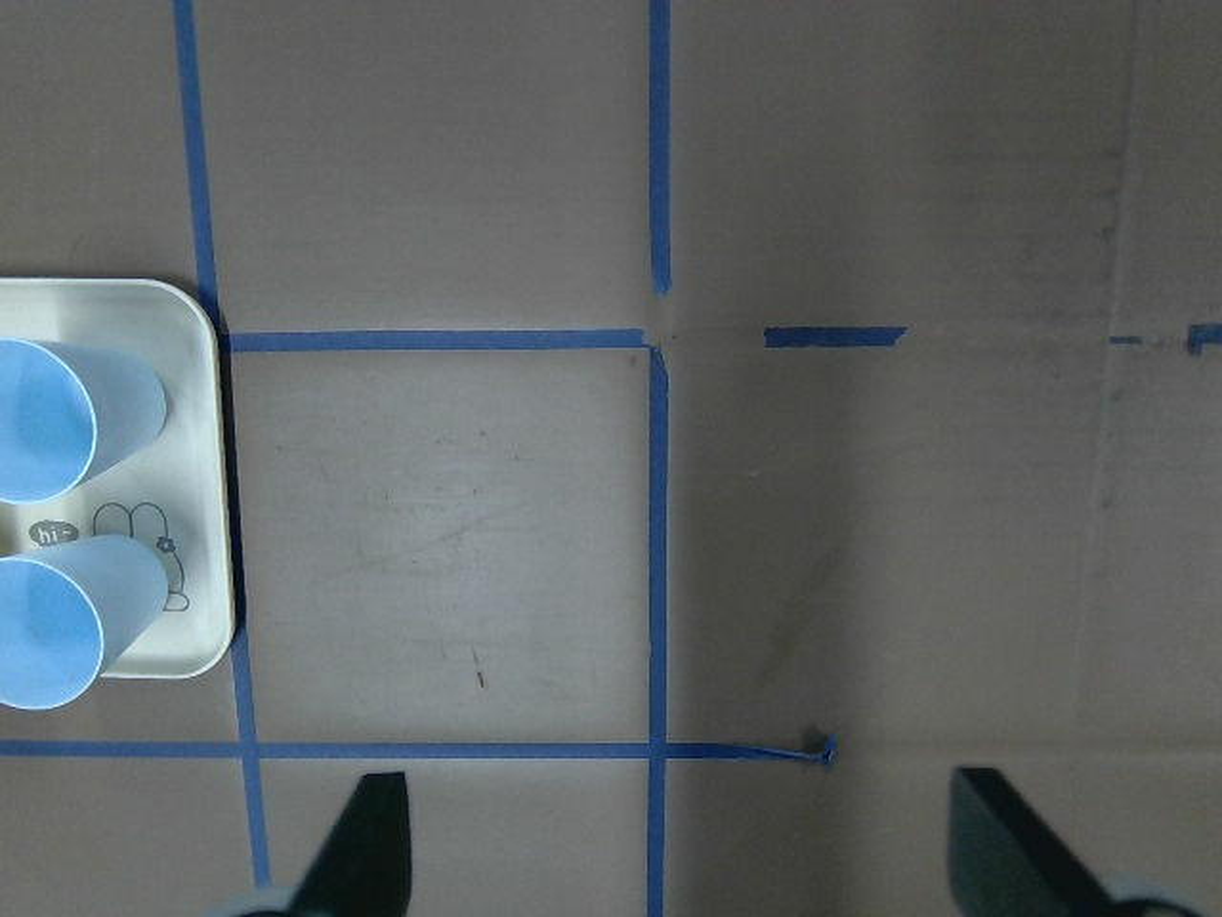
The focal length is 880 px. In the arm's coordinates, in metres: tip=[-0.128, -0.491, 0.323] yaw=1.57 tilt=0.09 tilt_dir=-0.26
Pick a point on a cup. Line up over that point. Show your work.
Cup: pixel (79, 600)
Going straight down, the gripper lands at: (652, 453)
Error right in the image ≈ -0.283 m
Error up in the image ≈ -0.060 m
Image right, in the arm's axes = (cos(yaw), sin(yaw)) = (cos(1.57), sin(1.57)) = (0.001, 1.000)
Image up, in the arm's axes = (-sin(yaw), cos(yaw)) = (-1.000, 0.001)
Move = error right * image right + error up * image up = -0.283 * (0.001, 1.000) + (-0.060) * (-1.000, 0.001) = (0.060, -0.283) m
Target = tip + move = (-0.128, -0.491) + (0.060, -0.283) = (-0.068, -0.774) m
Distance to move = sqrt(0.060^2 + (-0.283)^2) = 0.289 m
Lined up before the move (within 0.02 m)? 0.289 >= 0.02, so no
